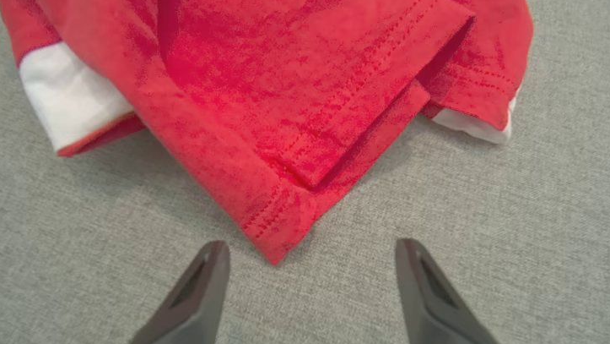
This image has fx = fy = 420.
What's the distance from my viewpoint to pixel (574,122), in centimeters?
Looks like 19.3 centimeters.
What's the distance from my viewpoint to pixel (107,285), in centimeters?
Looks like 14.9 centimeters.
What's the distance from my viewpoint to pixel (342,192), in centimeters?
Looks like 16.6 centimeters.
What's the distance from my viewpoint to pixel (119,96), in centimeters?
Looks like 14.4 centimeters.
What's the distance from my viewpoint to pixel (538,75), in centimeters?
Looks like 21.0 centimeters.
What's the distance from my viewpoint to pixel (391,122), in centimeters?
Looks like 15.8 centimeters.
